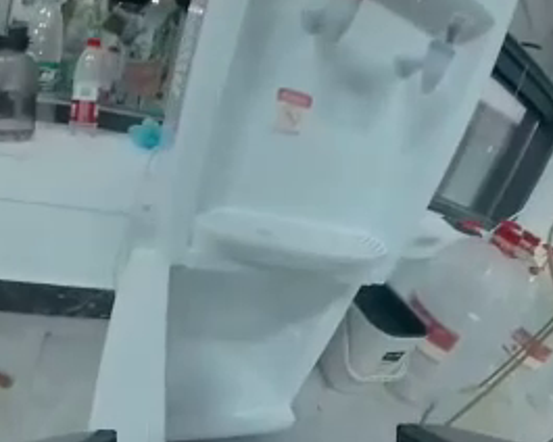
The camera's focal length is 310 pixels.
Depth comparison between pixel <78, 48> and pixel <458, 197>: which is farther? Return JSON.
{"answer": "pixel <458, 197>"}

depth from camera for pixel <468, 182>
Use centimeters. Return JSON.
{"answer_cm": 145.2}

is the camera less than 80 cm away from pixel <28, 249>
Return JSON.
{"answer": true}

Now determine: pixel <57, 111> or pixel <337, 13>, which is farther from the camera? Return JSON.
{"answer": "pixel <57, 111>"}

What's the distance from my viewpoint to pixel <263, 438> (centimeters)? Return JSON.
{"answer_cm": 53.9}

